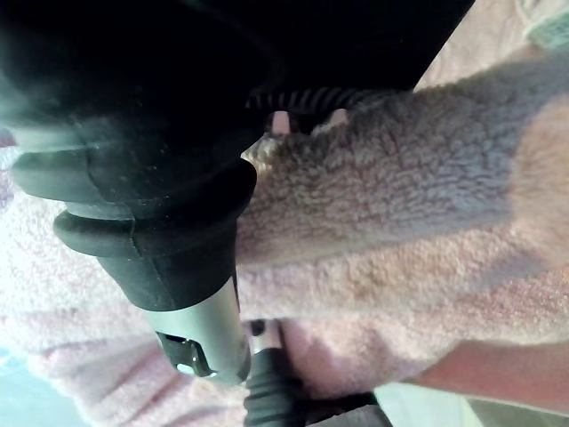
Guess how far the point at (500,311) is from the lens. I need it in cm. 14.0 cm.
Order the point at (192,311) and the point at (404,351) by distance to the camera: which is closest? The point at (192,311).
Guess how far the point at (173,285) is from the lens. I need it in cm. 6.4 cm.
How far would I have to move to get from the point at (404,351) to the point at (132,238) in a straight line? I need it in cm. 16.7 cm.
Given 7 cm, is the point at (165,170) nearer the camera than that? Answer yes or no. Yes.
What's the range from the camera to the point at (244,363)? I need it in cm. 9.9 cm.
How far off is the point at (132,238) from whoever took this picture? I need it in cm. 5.6 cm.
